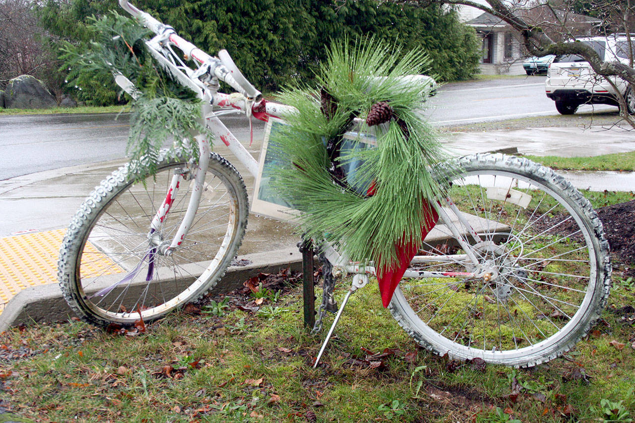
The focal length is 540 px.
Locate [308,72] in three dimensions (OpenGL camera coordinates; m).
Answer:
(-0.33, 4.96, -19.17)

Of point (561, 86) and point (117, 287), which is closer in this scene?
point (117, 287)

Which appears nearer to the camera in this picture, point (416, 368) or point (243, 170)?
point (416, 368)

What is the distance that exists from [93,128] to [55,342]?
32.4 feet

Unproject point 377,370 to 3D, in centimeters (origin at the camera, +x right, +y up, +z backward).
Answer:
(28, -73, -245)

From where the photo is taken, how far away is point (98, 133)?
10.7 metres

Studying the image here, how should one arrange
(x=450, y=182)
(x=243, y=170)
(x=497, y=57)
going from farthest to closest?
1. (x=497, y=57)
2. (x=243, y=170)
3. (x=450, y=182)

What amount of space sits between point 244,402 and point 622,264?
8.78 ft

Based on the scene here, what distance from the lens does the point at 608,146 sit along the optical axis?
866 cm

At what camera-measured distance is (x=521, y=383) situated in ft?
7.71

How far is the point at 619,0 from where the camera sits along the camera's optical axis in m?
3.60

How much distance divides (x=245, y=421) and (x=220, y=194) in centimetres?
181

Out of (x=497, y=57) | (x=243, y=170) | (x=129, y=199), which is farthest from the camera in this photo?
(x=497, y=57)

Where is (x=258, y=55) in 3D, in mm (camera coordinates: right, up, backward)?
(-1931, 5132, -17625)

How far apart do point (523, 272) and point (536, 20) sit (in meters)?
2.56

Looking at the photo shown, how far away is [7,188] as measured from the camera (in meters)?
6.03

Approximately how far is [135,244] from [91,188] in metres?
2.58

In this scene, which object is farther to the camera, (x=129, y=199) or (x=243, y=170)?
(x=243, y=170)

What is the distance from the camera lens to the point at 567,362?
8.29 feet

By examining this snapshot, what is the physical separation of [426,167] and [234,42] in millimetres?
15713

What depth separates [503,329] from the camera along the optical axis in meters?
2.84

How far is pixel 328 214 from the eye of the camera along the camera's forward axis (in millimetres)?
2178

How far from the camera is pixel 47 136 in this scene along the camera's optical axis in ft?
34.0
